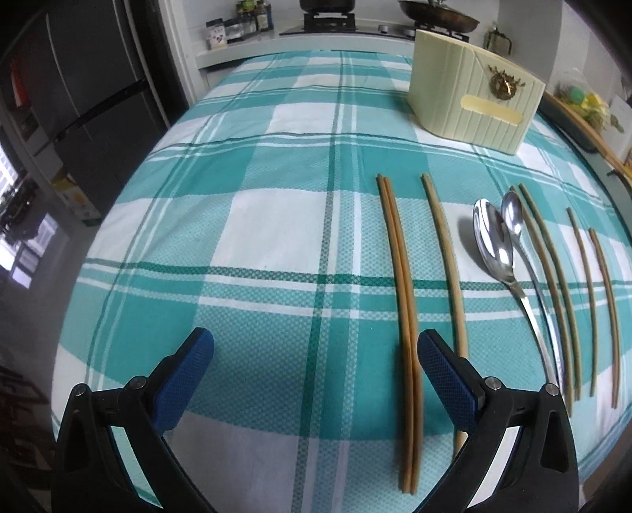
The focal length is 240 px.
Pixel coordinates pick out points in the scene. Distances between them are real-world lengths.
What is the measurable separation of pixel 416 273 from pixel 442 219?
54 millimetres

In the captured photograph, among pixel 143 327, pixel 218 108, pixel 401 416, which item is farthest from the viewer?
pixel 218 108

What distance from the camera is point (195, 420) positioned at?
108 millimetres

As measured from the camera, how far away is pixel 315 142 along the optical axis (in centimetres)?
23.3

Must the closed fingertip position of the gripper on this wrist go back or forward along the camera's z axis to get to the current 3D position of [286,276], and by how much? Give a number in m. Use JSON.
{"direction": "forward", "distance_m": 0.026}

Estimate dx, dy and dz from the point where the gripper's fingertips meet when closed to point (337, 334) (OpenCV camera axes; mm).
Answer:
(14, 7, 5)

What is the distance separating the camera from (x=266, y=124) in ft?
0.859

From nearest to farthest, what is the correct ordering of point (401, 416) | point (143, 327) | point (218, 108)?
point (401, 416) < point (143, 327) < point (218, 108)

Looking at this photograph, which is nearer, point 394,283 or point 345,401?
point 345,401

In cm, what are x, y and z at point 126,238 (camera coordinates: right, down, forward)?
(-18.1, -2.2, 18.4)

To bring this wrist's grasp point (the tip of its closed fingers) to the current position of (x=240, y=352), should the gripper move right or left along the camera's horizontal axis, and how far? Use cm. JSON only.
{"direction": "left", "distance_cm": 4.3}

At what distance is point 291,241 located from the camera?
0.559ft

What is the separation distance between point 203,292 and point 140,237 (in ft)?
0.325

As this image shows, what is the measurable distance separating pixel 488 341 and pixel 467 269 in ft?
0.178

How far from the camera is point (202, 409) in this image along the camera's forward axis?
11.3 cm

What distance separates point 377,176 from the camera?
0.657 feet

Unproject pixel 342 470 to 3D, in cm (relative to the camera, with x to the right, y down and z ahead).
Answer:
(1.5, 11.1, 9.3)

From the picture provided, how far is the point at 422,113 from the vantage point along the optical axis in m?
0.244

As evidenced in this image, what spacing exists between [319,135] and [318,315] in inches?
7.68

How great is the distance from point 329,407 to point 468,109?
314 millimetres

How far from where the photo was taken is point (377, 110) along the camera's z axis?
273mm

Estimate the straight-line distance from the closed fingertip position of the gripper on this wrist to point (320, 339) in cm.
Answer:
1.1

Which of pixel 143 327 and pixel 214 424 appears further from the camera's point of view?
pixel 143 327

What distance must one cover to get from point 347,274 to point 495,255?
11.0 centimetres

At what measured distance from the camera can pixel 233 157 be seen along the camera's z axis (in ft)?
0.754

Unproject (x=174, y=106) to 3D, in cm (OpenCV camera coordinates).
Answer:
(-44.9, -49.8, 57.2)
